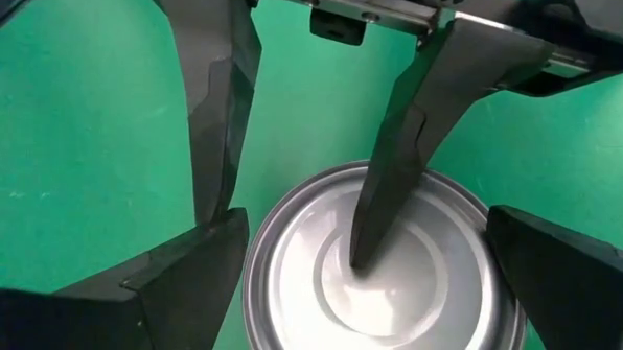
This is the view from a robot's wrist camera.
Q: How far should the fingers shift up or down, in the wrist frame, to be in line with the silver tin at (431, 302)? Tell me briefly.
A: Approximately 0.026 metres down.
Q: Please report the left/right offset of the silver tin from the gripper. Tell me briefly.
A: Approximately 0.019 metres right.
